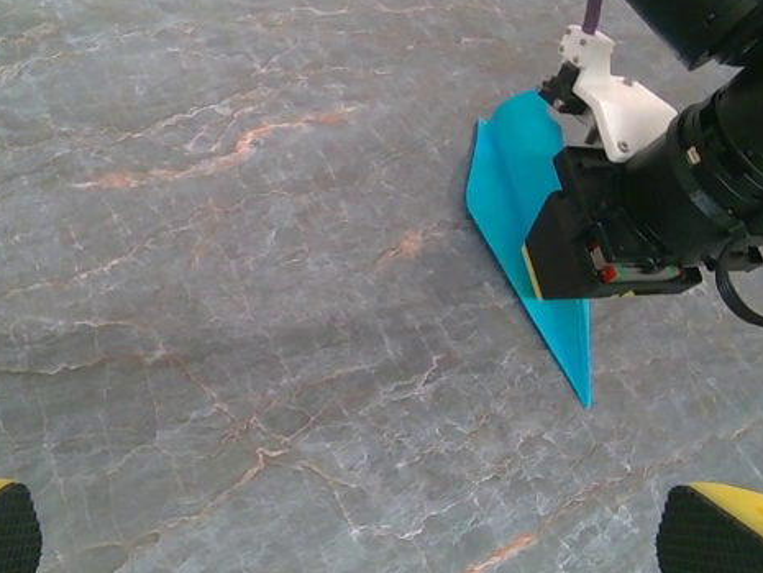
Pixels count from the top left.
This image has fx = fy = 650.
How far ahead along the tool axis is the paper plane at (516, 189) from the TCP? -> 303 millimetres
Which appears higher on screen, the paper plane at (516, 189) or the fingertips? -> the paper plane at (516, 189)
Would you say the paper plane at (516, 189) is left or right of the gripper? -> right
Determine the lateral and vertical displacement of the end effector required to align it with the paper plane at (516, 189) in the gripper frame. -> 100 millimetres right, 52 millimetres down
